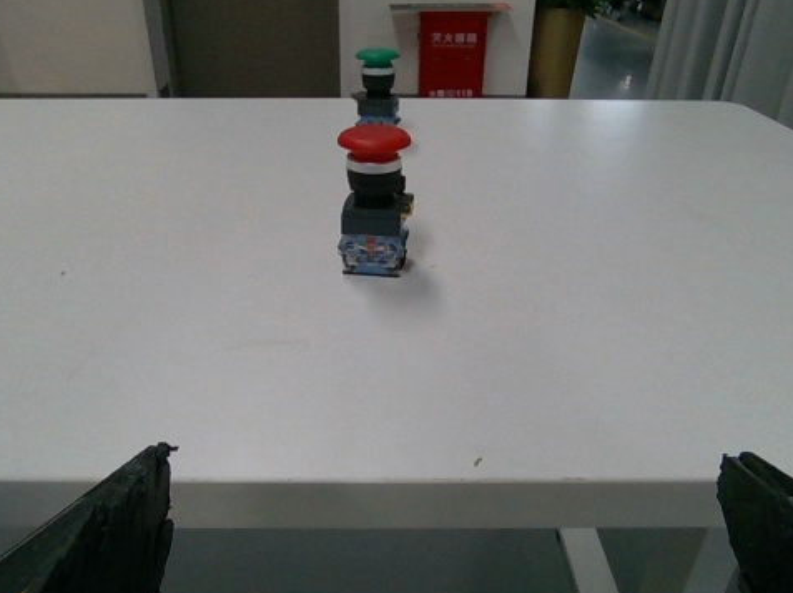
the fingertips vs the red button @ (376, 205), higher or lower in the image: lower
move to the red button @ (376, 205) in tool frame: 12 millimeters left / 51 millimeters down / 252 millimeters forward
